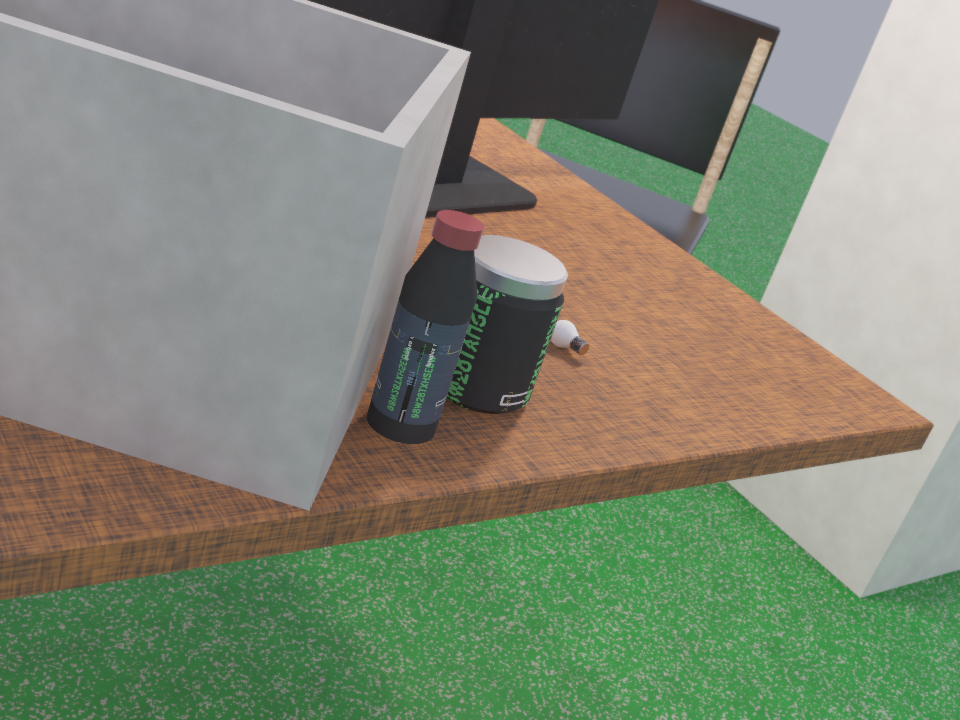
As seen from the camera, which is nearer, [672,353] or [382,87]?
[382,87]

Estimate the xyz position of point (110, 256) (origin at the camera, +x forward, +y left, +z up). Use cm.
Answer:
(58.3, 19.3, 5.4)

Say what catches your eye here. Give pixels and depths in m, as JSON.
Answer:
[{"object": "bottle", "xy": [427, 332], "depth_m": 0.691}]

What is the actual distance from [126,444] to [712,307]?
0.649 meters

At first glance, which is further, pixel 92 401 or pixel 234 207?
pixel 92 401

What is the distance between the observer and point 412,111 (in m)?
0.601

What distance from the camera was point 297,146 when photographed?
546mm

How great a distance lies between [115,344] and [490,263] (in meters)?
0.257

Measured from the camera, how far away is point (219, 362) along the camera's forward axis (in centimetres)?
60.3

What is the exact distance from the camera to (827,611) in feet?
6.552

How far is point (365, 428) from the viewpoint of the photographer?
0.731 m

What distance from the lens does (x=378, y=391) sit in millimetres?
724

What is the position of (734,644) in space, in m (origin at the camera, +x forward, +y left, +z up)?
(1.836, -0.418, -0.467)

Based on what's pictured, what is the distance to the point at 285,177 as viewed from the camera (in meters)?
0.554

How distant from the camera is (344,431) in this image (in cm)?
70.7

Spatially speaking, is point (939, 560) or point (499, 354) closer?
point (499, 354)

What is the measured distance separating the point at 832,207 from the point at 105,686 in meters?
1.475

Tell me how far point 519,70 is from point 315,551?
34.06 inches
